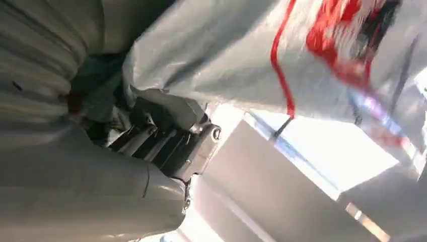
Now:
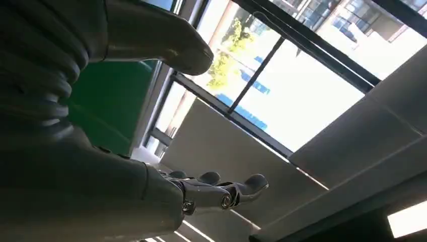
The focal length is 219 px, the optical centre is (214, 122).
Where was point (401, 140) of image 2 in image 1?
out of view
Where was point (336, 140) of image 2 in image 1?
[402, 184]
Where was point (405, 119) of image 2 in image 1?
out of view
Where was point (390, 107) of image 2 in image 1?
out of view
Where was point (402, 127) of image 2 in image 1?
out of view
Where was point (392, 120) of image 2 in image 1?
out of view
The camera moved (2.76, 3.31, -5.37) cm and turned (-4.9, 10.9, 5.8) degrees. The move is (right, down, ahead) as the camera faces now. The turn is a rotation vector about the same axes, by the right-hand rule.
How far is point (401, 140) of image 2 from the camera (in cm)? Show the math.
Match in image 1: out of view, so can't triangulate
Depth by eye ≈ 216.1 cm
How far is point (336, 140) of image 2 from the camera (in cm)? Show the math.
Match in image 1: (402, 184)
Lens distortion: small
With the camera's turn undone = (402, 184) rotated by (4.9, -10.9, -5.8) degrees = (340, 143)
Shift in x = 340 - 336 = 4 px, too small to triangulate
Depth by eye ≈ 242.9 cm
